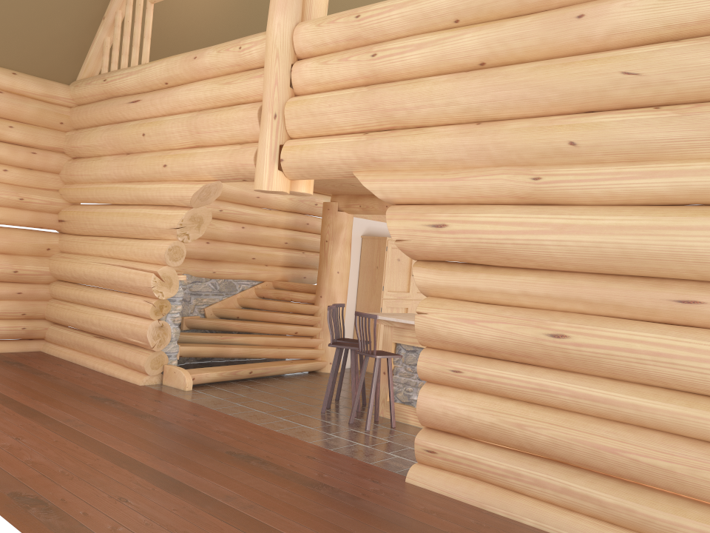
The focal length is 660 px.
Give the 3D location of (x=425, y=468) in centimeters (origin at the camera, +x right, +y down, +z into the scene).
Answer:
(62, 177, 572)

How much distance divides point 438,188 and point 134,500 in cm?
354

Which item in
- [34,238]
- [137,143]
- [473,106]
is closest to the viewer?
[473,106]

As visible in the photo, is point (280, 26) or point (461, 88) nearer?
point (461, 88)

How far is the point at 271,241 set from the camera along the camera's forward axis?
468 inches

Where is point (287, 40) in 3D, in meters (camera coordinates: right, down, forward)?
(-0.75, -2.50, 7.27)

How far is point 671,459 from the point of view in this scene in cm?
440

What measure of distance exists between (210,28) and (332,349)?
5978 millimetres

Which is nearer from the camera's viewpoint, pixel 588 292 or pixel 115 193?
pixel 588 292

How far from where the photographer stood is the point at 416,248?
591 cm

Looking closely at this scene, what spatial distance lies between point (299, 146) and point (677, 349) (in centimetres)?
425

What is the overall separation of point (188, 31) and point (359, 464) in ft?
27.4

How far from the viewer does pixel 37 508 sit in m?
4.47

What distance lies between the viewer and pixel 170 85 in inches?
357

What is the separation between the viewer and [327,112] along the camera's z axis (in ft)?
22.3

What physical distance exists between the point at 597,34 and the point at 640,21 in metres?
0.32

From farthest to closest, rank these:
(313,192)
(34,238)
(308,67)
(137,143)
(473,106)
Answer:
(313,192) → (34,238) → (137,143) → (308,67) → (473,106)

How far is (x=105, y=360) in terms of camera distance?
9.56 metres

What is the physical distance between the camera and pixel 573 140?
5.01 m

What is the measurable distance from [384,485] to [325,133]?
3.60 m

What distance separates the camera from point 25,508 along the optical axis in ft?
14.6

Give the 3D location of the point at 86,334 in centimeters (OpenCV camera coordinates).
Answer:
(-415, 104, 1010)

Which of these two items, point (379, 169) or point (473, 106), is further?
point (379, 169)
